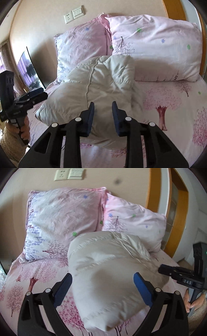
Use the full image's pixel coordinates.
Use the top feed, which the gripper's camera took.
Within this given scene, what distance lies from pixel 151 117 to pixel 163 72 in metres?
0.23

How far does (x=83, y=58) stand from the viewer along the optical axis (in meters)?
0.45

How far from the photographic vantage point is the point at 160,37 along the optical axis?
235 mm

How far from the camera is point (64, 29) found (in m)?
0.46

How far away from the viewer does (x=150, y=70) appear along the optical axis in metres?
0.33

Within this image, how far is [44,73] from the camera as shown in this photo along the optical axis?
2.833 ft

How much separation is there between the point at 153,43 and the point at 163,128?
0.33m

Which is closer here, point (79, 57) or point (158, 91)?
point (158, 91)

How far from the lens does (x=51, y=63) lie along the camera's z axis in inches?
28.65

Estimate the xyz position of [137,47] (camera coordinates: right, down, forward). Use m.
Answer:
(0.157, -0.174, 0.319)

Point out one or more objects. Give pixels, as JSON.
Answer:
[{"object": "dark screen", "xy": [28, 70]}, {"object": "jacket", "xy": [100, 82]}]

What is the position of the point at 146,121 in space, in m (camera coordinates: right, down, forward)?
(0.139, 0.117, 0.210)

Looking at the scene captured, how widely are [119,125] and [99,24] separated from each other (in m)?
0.49

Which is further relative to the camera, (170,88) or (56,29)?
(56,29)

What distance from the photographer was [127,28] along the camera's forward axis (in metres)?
0.29

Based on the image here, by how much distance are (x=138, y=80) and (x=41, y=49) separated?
3.168 ft

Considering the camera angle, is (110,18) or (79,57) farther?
(79,57)

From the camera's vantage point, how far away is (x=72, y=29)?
0.40m
